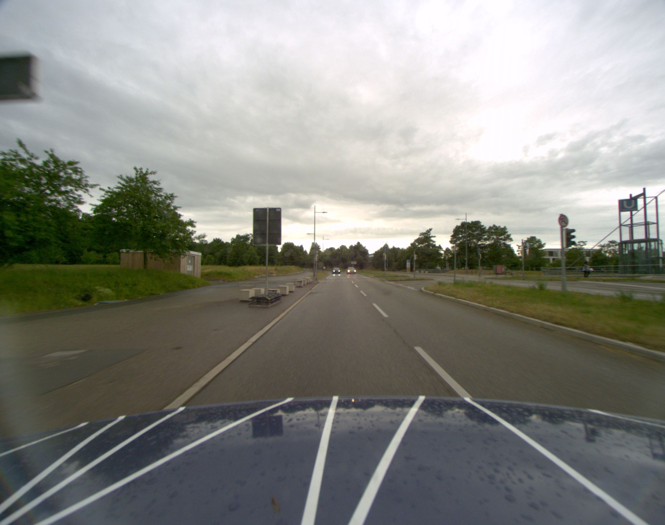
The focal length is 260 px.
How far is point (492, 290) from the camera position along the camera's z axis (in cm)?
1424

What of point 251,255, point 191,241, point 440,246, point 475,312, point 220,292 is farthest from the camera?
point 251,255

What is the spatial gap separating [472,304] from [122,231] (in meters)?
18.8

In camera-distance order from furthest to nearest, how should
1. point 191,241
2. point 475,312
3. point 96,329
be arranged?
point 191,241
point 475,312
point 96,329

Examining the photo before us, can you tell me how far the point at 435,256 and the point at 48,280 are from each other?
64052 mm

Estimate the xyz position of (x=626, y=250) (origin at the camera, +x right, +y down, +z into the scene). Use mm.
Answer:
(39366, -1525, 33580)

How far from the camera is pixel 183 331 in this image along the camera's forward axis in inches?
263

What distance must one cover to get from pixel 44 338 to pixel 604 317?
13946 millimetres

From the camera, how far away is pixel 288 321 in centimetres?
819

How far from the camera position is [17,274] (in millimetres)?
11225

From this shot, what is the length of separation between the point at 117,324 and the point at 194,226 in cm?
1206

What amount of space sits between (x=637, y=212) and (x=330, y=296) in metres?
46.8

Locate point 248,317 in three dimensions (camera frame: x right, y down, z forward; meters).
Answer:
(-2.82, 1.86, 8.59)

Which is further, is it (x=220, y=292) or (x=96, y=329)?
(x=220, y=292)

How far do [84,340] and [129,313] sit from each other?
3466mm

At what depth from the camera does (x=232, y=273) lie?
2634cm

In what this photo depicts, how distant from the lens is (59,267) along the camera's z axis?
13.1 meters

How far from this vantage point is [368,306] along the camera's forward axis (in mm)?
10814

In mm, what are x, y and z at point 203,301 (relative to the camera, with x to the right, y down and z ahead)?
(-6181, 1866, 12371)

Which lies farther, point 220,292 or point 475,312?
point 220,292

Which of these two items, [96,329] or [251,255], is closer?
[96,329]

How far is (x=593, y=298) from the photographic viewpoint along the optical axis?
1221 cm

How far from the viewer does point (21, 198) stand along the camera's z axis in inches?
433
